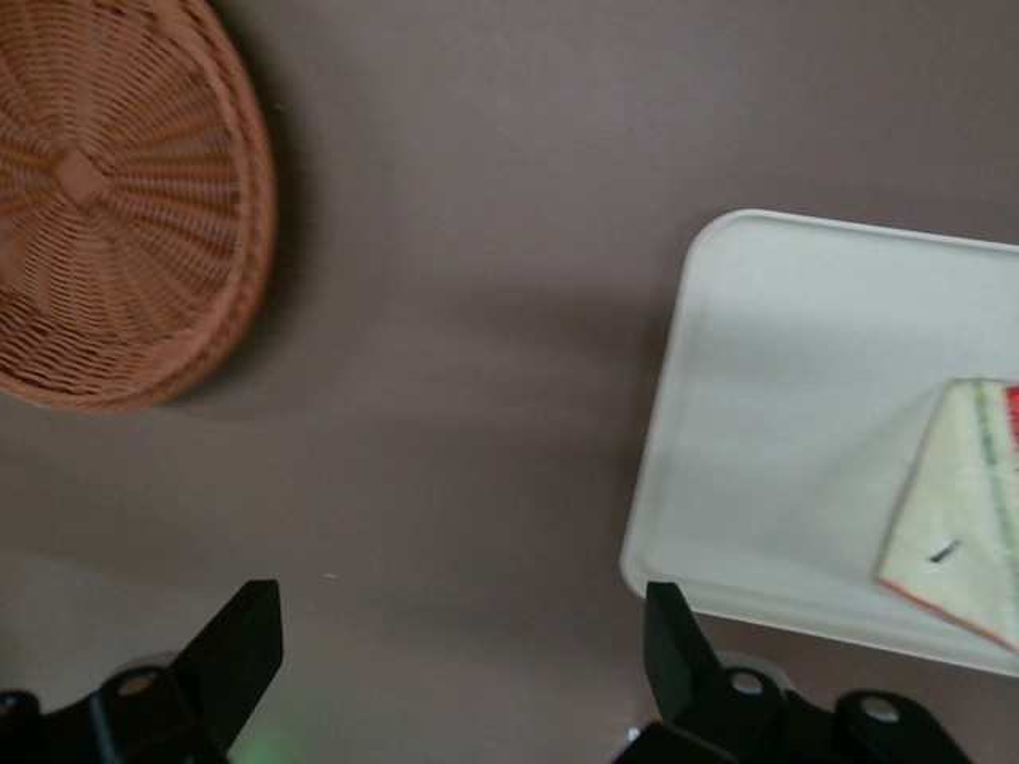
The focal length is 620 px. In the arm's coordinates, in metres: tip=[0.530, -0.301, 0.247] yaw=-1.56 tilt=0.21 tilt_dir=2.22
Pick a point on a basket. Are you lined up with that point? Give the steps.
Basket: pixel (139, 182)
Where the gripper would land: (557, 362)
Gap right in the image ≈ -0.262 m
Gap up in the image ≈ 0.114 m
Image right, in the arm's axes = (cos(yaw), sin(yaw)) = (cos(-1.56), sin(-1.56)) = (0.011, -1.000)
Image up, in the arm's axes = (-sin(yaw), cos(yaw)) = (1.000, 0.011)
Move = gap right × image right + gap up × image up = -0.262 × (0.011, -1.000) + 0.114 × (1.000, 0.011) = (0.111, 0.263) m
Goal = tip + move = (0.530, -0.301) + (0.111, 0.263) = (0.641, -0.038) m
Distance to move = √(0.111² + 0.263²) = 0.285 m
Lined up (within 0.02 m)? 0.285 ≥ 0.02, so no
